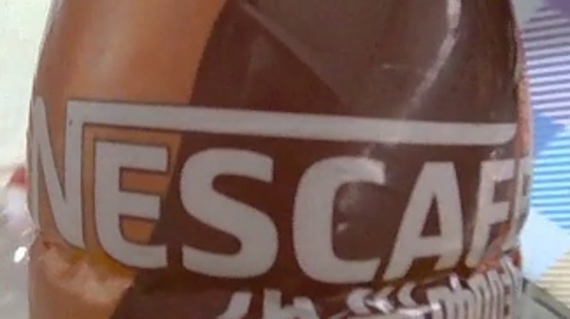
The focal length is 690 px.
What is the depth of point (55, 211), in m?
0.06
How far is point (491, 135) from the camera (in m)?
0.06
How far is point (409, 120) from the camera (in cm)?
5.7
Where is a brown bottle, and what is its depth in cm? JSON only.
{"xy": [281, 139], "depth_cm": 5.5}
